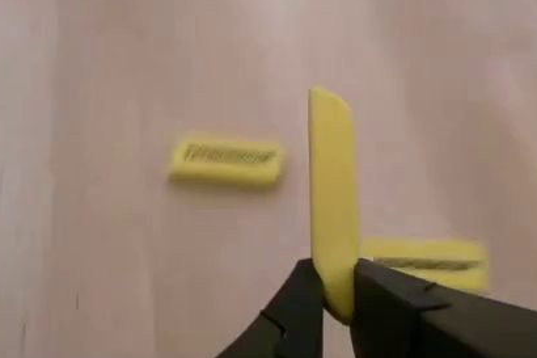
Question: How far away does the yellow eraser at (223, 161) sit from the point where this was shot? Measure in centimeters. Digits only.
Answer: 20

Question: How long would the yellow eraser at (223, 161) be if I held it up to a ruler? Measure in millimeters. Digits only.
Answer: 53

